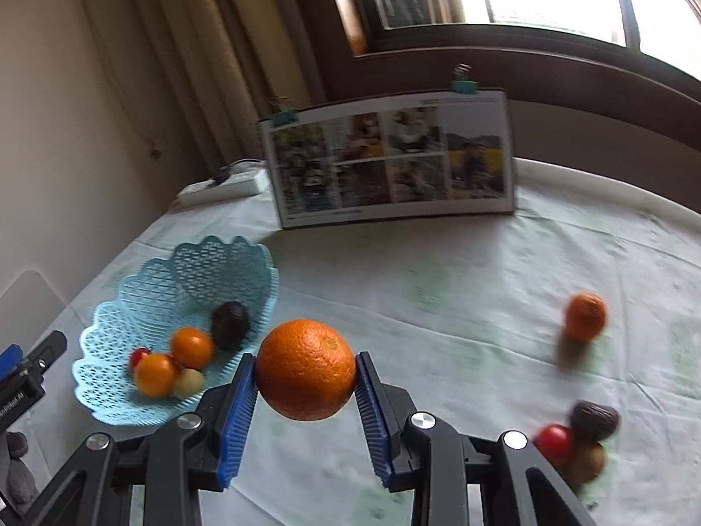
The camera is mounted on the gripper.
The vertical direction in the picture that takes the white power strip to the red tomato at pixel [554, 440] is down.
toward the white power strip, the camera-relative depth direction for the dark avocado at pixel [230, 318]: farther
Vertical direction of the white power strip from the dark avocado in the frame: up
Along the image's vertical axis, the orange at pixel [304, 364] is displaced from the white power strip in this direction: down.
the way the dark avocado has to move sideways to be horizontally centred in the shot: right.
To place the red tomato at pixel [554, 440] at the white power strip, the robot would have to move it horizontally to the left in the image.
